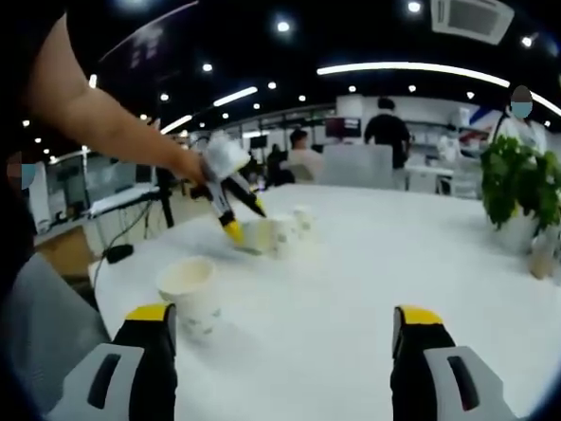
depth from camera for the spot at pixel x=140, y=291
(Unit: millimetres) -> Depth: 300 mm.
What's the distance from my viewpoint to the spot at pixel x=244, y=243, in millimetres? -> Looks like 441 mm.
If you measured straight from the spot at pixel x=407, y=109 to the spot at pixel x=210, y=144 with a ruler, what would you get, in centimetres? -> Roughly 532.7 cm.
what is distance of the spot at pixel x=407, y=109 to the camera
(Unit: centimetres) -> About 379.7 cm.
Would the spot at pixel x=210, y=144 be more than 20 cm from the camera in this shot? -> Yes.
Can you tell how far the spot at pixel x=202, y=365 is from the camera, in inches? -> The spot at pixel x=202, y=365 sits about 6.6 in away.
